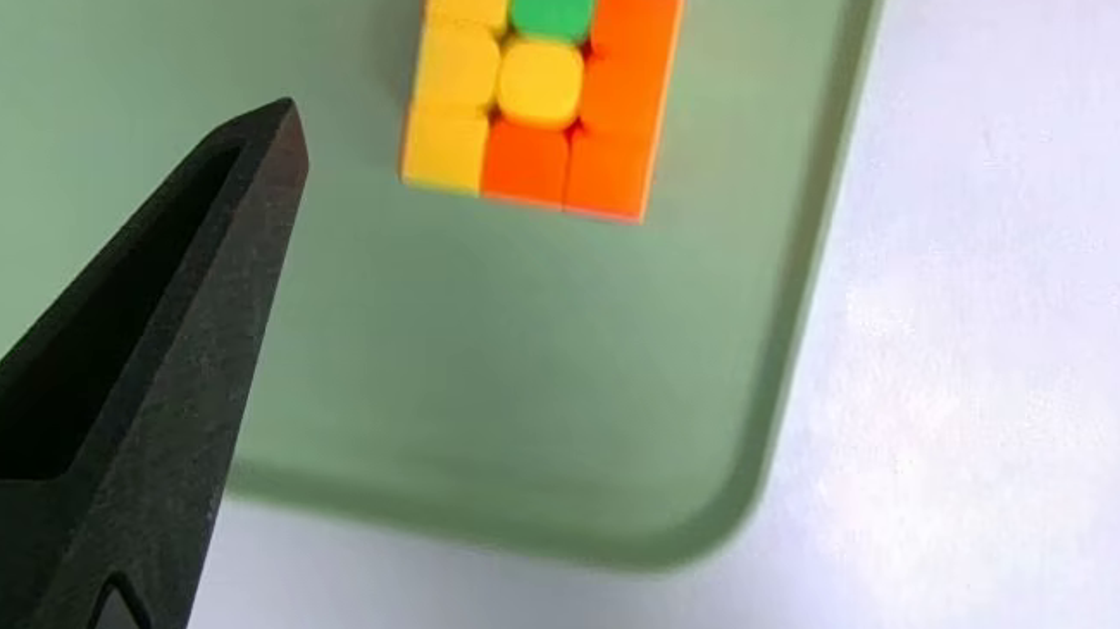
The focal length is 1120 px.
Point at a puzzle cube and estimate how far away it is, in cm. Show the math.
Pixel: (543, 80)
Edge pixels: (419, 58), (664, 100)
Size in the image = sqrt((664 - 419)^2 + (100 - 58)^2) = 249 px
Actual size ≈ 5.6 cm
Distance = focal length * actual size / size in the image = 1120 * 5.6 / 249 = 25.2 cm
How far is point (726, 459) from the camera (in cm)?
32.5
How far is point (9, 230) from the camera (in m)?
0.311
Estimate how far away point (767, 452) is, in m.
0.325
